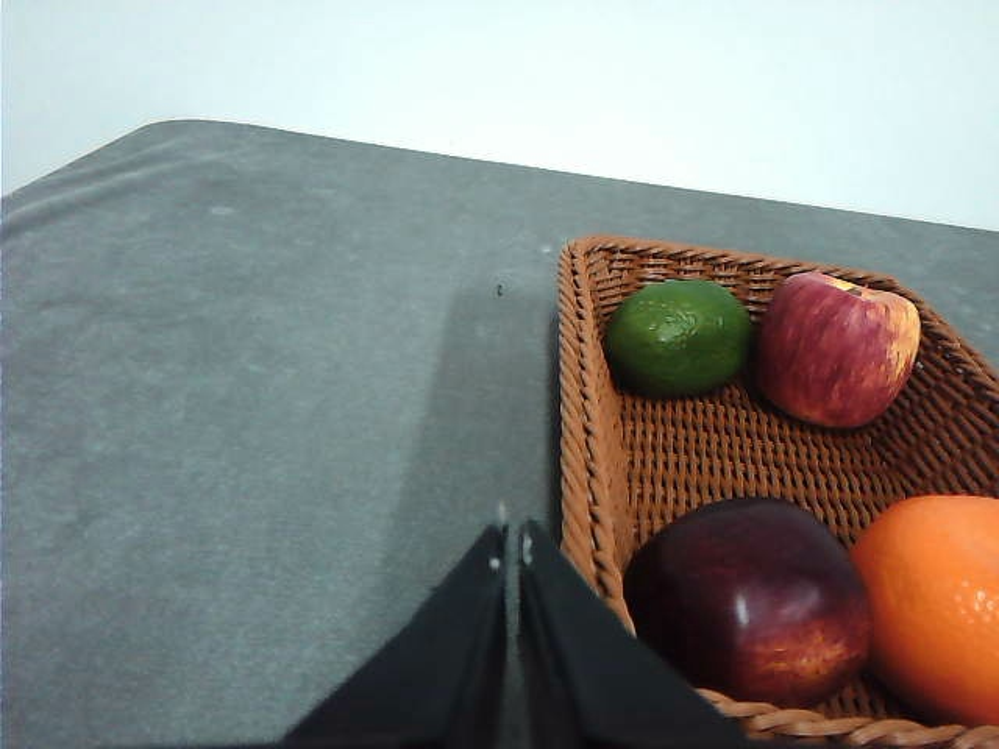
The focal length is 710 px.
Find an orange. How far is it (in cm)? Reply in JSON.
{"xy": [935, 603], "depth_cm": 20.3}
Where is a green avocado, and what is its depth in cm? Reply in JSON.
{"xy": [679, 334], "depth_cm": 33.4}
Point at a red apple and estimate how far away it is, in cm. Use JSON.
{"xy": [839, 348], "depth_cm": 32.4}
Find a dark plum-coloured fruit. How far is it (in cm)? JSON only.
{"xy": [753, 599], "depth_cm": 19.0}
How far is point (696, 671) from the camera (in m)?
0.192
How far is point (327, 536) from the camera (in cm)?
27.5
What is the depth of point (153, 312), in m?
0.394
